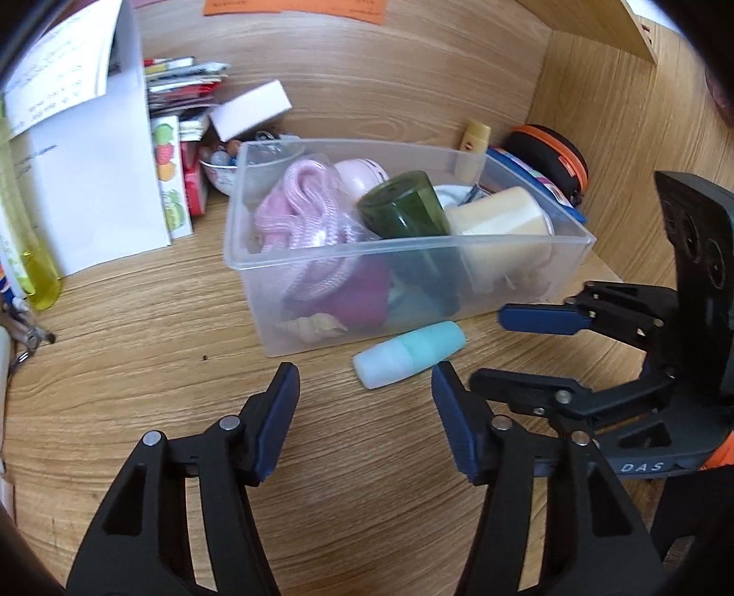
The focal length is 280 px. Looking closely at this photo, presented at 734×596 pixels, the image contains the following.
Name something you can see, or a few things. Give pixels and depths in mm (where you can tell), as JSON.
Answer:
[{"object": "cream cylinder", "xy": [500, 220], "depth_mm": 158}, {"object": "teal bottle", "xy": [409, 353], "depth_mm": 150}, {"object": "clear bin", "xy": [367, 257]}, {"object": "green jar", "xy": [404, 206], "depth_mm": 131}, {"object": "pink rope", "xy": [298, 216]}]

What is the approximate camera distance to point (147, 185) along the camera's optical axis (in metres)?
0.16

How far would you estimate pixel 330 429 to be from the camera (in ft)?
0.41

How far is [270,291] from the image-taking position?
0.11 meters

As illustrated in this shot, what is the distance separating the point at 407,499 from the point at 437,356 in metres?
0.08

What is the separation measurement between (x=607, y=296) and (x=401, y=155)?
212 millimetres

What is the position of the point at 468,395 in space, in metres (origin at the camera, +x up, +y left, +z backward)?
(-0.035, -0.035, -0.089)

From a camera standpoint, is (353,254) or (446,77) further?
(446,77)

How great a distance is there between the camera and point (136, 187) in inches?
6.00

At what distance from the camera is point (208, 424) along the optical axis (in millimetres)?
114

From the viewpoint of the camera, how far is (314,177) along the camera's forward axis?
18.2 cm

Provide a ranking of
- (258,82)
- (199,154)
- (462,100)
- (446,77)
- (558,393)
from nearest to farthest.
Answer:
(558,393)
(199,154)
(258,82)
(446,77)
(462,100)

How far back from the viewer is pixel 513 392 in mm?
109

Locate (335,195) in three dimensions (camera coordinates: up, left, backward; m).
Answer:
(0.057, 0.018, -0.151)

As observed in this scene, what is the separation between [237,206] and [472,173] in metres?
0.26

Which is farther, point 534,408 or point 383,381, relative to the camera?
point 383,381

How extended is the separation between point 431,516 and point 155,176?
280 mm

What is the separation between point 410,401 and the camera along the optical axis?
144 mm
